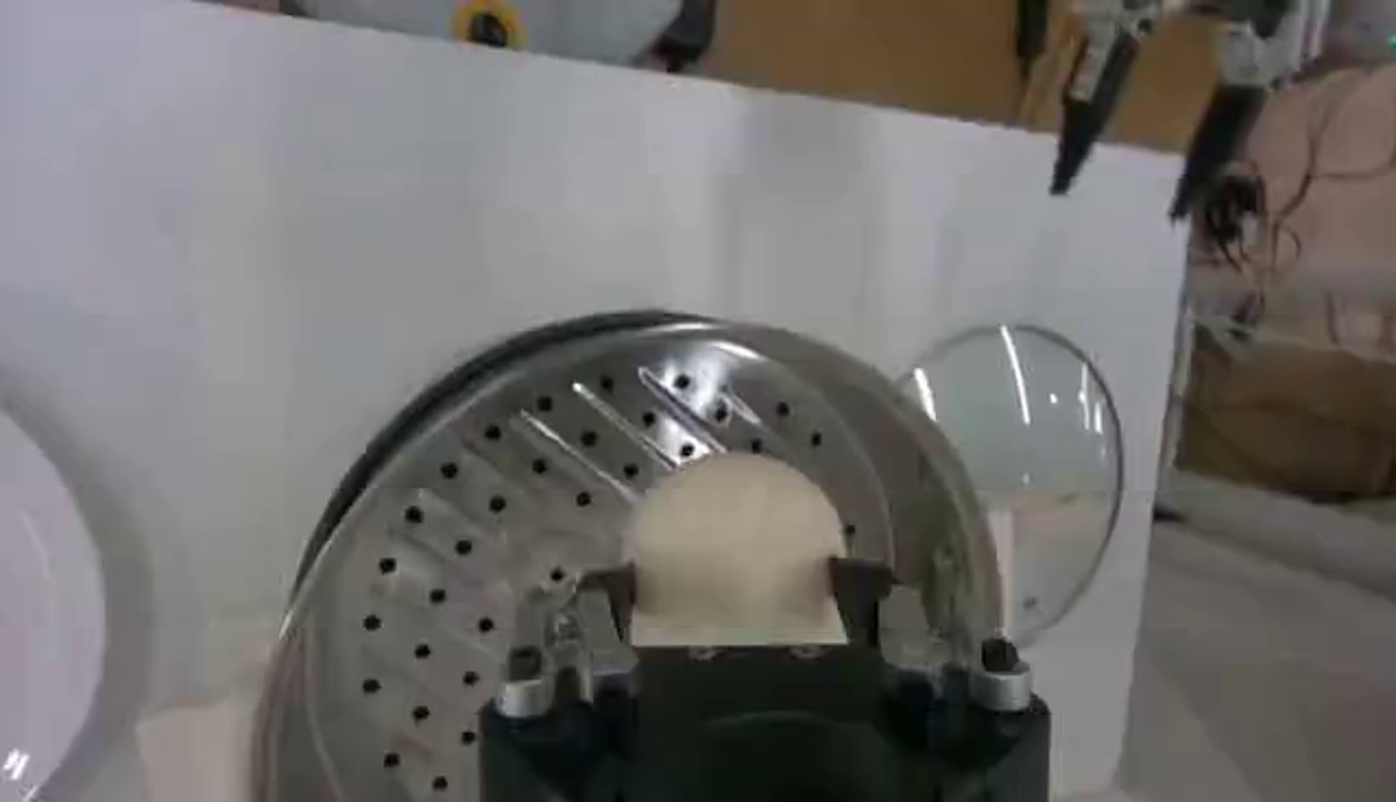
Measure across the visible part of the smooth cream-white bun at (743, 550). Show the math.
Actual size ≈ 6.5 cm
Endpoints: (624, 550), (847, 550)
Size in pixels = 847 − 624 = 223 px
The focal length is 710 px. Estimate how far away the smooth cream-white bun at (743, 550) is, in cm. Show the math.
Depth = focal length × actual size / size in pixels = 710 × 6.5 / 223 = 20.7 cm
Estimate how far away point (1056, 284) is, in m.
0.587
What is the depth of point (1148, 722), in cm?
82.4
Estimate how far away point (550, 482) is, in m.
0.307
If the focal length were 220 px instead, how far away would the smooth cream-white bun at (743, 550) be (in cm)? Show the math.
Depth = focal length × actual size / size in pixels = 220 × 6.5 / 223 = 6.4 cm
